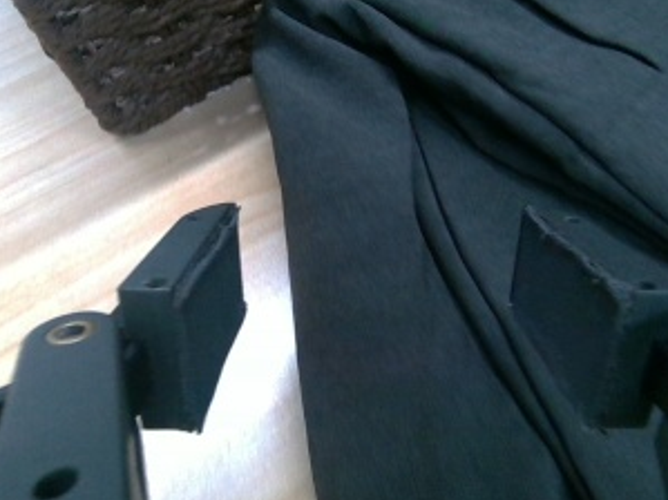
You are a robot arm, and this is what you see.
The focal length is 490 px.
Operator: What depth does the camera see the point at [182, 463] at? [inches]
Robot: It's 5.5 inches away.
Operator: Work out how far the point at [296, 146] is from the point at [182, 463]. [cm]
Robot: Somewhere around 10.8 centimetres.
